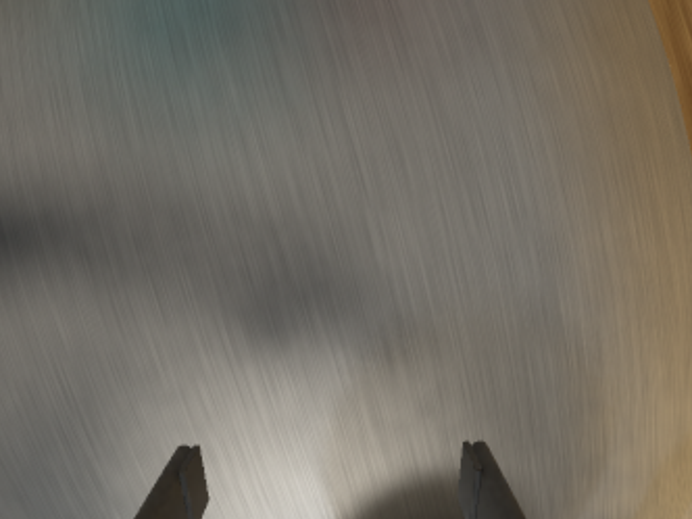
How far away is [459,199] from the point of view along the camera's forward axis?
0.228 m

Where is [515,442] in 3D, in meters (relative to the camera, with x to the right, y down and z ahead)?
(0.092, 0.097, 0.238)

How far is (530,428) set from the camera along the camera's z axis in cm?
23.8

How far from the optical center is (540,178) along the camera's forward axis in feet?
0.749

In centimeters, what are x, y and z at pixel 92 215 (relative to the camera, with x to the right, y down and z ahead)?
(-12.6, -2.5, 22.1)

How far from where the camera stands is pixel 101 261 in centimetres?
22.3

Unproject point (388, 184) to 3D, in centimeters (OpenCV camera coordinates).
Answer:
(2.0, -3.5, 22.6)

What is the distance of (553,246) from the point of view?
231 millimetres

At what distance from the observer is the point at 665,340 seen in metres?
0.238

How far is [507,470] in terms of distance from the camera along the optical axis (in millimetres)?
239

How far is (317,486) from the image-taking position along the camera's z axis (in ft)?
0.774

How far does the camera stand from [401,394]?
0.767ft

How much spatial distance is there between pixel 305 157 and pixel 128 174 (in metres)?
0.087

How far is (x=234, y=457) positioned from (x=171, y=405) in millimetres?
43
